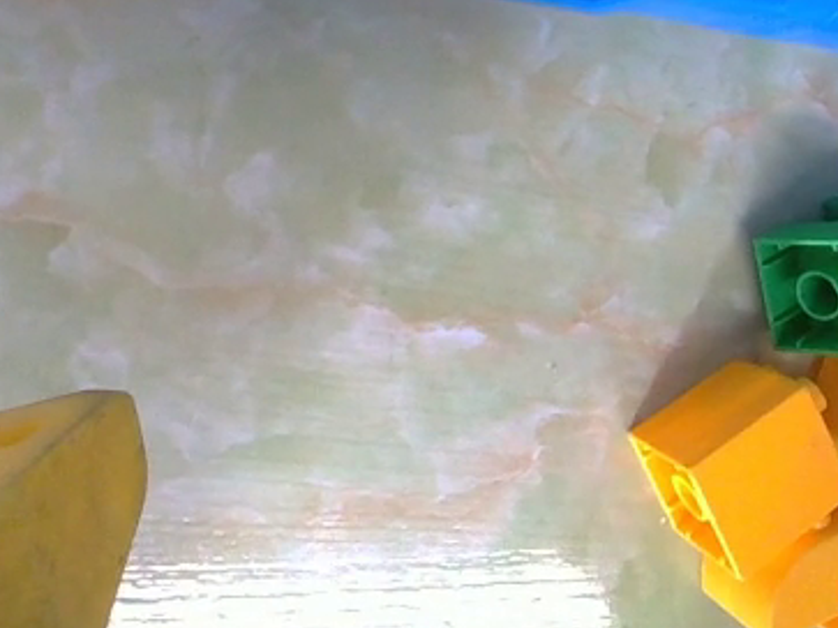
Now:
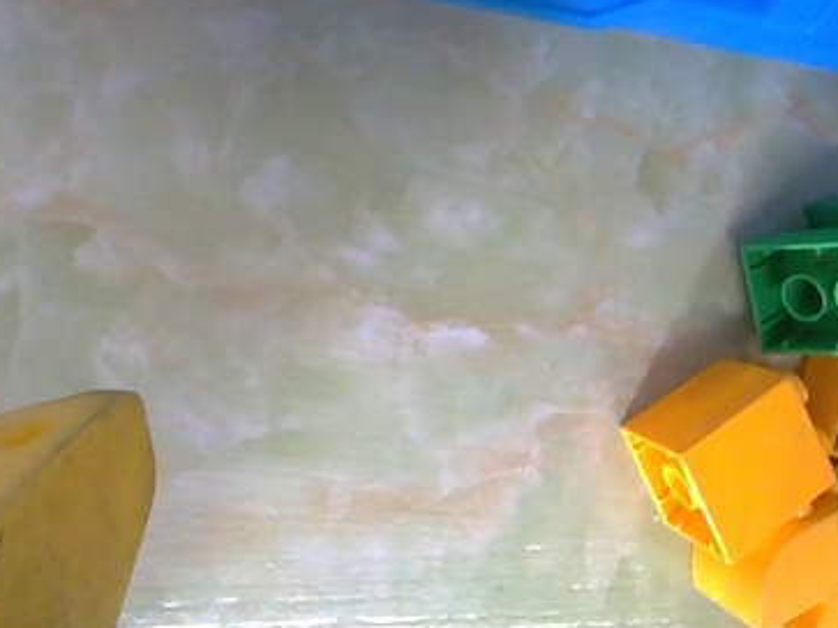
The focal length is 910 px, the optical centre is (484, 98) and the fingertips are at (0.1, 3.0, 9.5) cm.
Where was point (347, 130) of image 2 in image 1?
[336, 122]
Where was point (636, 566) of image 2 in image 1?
[640, 569]
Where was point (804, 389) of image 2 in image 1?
[821, 397]
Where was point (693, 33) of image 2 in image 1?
[707, 18]
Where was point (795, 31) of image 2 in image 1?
[817, 17]
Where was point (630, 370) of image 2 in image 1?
[637, 369]
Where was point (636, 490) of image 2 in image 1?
[642, 492]
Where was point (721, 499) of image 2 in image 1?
[732, 511]
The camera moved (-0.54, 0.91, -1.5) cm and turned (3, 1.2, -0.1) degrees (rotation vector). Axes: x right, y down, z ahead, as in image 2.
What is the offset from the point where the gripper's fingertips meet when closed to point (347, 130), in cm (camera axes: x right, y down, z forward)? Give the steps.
Same point in image 1: (336, 122)
Lens distortion: small
Corrected for the turn = (336, 122) rotated by (-3, -1.2, 0.1) degrees = (316, 170)
Parallax in y = 170 - 130 = 40 px
Pixels from centre = 170 - 98 = 72 px
Depth = (focal length · move down - pixels from centre · move ahead) / parallax = (910 · 0.91 - 72 · (-1.5)) / 40 = (828.1 - (-108)) / 40 = 936.1 / 40 = 23.4 cm
Right of the camera = (x - centre x) · depth / focal length = (347 - 484) · 23.4 / 910 = -3.5 cm
Down from the camera = (y - centre y) · depth / focal length = (130 - 98) · 23.4 / 910 = 0.8 cm
From the fingertips = (right, down, depth) - fingertips = (-3.5, 0.8, 23.4) - (0.1, 3.0, 9.5) = (-3.6, -2.2, 13.9) cm
Is that point where the fingertips would close? no
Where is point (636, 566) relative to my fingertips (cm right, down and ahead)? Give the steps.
Same point in image 1: (640, 569)
Lens distortion: small
Corrected for the turn = (640, 569) rotated by (-3, -1.2, 0.1) degrees = (624, 630)
Parallax in y = 630 - 566 = 64 px
Pixels from centre = 630 - 98 = 532 px
Depth = (focal length · move down - pixels from centre · move ahead) / parallax = (910 · 0.91 - 532 · (-1.5)) / 64 = (828.1 - (-798)) / 64 = 1626.1 / 64 = 25.4 cm
Right of the camera = (x - centre x) · depth / focal length = (636 - 484) · 25.4 / 910 = 4.2 cm
Down from the camera = (y - centre y) · depth / focal length = (566 - 98) · 25.4 / 910 = 13.1 cm
From the fingertips = (right, down, depth) - fingertips = (4.2, 13.1, 25.4) - (0.1, 3.0, 9.5) = (4.1, 10.1, 15.9) cm
Is that point where the fingertips would close? no
